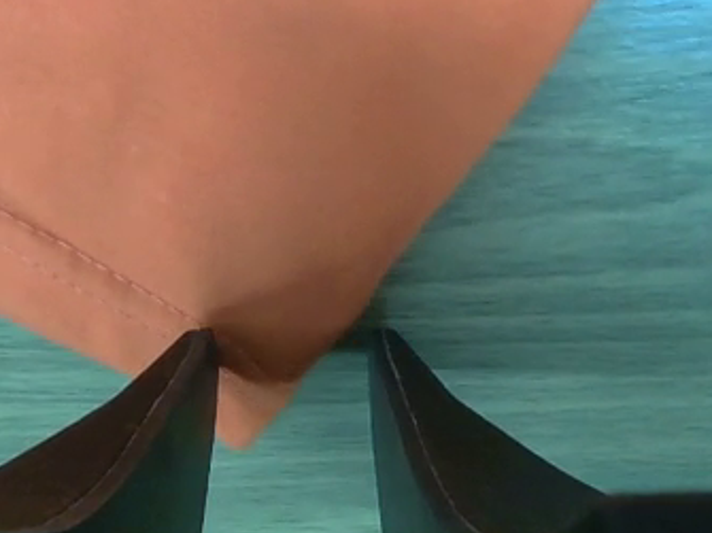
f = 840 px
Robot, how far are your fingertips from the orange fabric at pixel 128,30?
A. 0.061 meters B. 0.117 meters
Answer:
A
